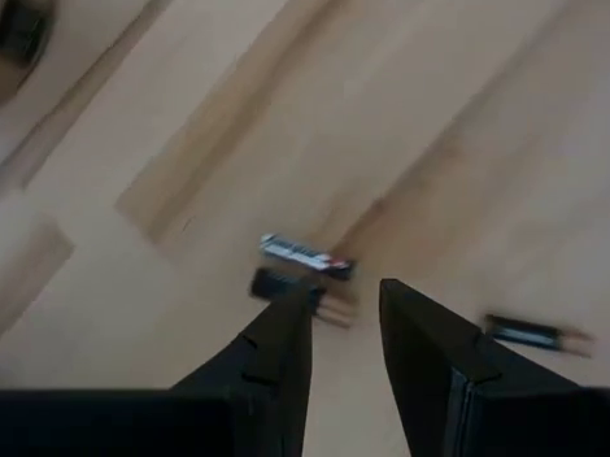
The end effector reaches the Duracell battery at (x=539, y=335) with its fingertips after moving 0.095 meters to the right, 0.053 meters down and 0.061 meters forward.
